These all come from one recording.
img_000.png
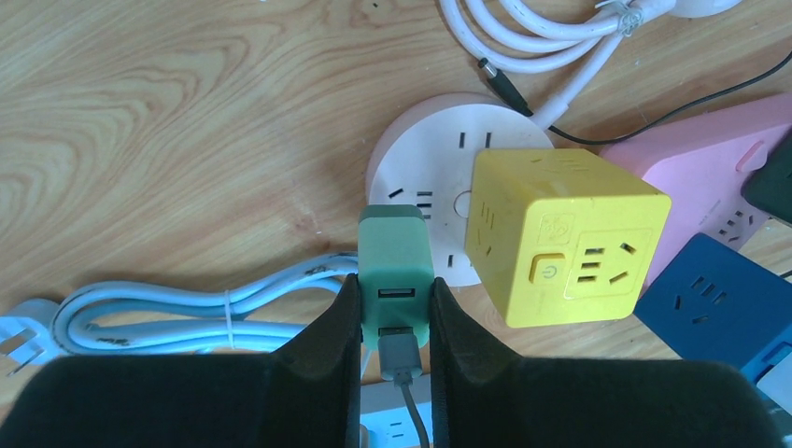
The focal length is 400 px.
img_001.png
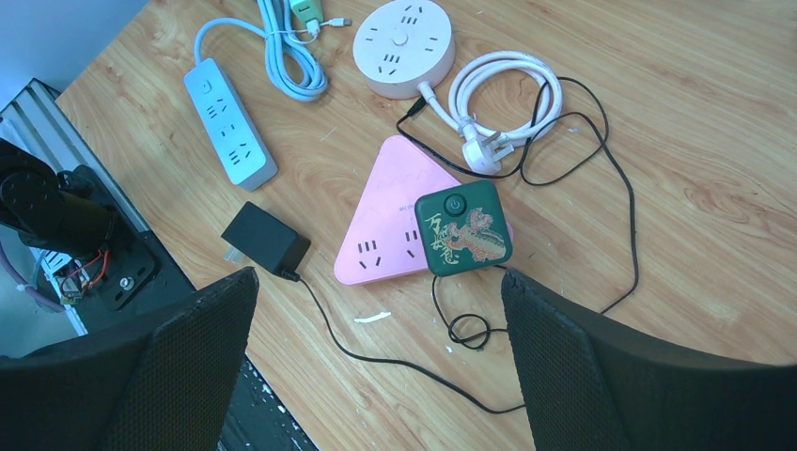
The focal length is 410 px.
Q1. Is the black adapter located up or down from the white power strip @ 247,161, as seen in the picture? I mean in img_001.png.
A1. down

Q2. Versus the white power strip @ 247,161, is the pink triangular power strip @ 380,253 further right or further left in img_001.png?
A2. right

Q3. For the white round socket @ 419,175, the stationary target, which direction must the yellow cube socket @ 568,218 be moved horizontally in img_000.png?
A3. left

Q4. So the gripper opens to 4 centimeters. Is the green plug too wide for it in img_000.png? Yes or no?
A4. no

